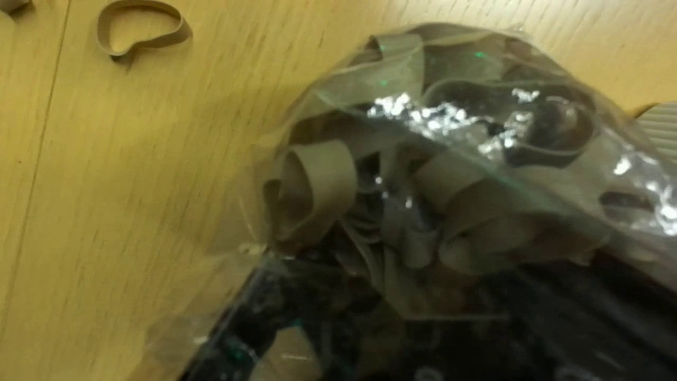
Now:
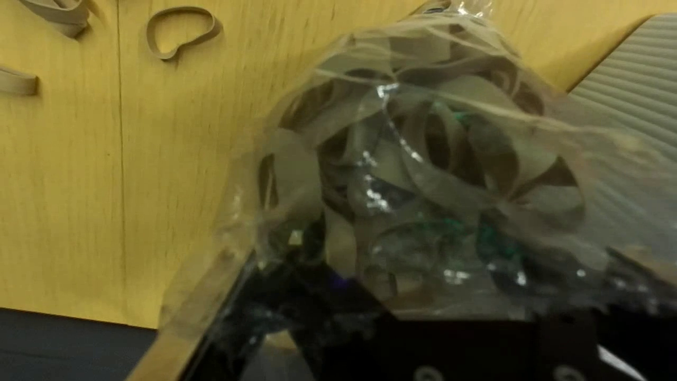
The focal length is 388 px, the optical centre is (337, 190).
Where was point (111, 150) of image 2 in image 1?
[24, 156]
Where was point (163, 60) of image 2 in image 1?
[113, 58]
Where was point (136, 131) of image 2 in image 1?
[62, 138]
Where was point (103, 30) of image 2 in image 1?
[49, 13]
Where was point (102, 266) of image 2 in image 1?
out of view
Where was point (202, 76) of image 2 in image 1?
[157, 86]
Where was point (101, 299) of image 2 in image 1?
out of view
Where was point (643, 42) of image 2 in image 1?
[654, 125]
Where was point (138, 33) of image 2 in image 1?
[89, 23]
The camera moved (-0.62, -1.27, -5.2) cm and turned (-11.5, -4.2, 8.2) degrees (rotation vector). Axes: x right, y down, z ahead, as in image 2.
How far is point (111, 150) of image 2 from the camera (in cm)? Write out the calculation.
Match in image 1: (24, 156)
Lens distortion: small
With the camera's turn undone = (24, 156) rotated by (11.5, 4.2, -8.2) degrees = (54, 122)
Disparity in x = 54 - 111 = -57 px
Pixels from centre = 54 - 337 = -283 px
Depth = (focal length * move right - pixels from centre * move ahead) / disparity = (388 * (-0.62) - (-283) * (-5.2)) / (-57) = (-240.56 - 1471.6) / (-57) = -1712.16 / (-57) = 30.0 cm
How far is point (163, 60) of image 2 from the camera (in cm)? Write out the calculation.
Match in image 1: (113, 58)
Lens distortion: small
With the camera's turn undone = (113, 58) rotated by (11.5, 4.2, -8.2) degrees = (110, 6)
Disparity in y = 6 - 60 = -54 px
Pixels from centre = 6 - 190 = -184 px
Depth = (focal length * move down - pixels from centre * move ahead) / disparity = (388 * (-1.27) - (-184) * (-5.2)) / (-54) = (-492.76 - 956.8) / (-54) = -1449.56 / (-54) = 26.8 cm
